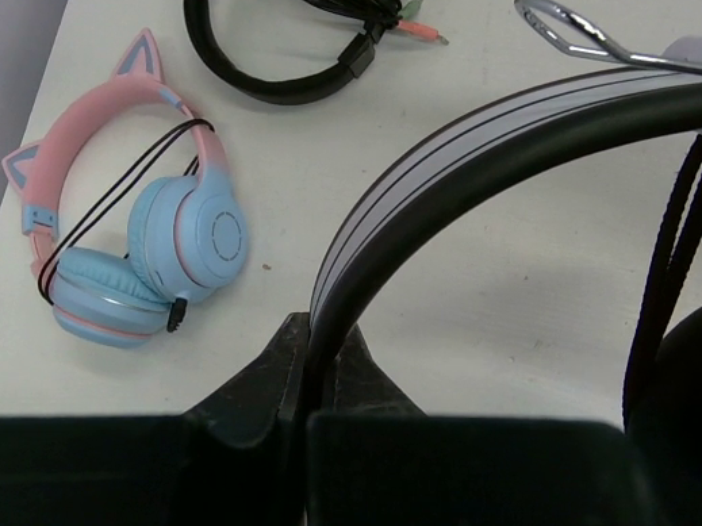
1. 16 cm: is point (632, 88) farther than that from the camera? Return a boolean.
false
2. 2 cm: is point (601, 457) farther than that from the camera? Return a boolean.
true
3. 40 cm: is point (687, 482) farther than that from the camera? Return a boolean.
false
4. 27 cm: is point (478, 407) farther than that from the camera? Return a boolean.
true
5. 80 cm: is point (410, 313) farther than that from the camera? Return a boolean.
false
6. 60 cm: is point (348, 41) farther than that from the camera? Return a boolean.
false
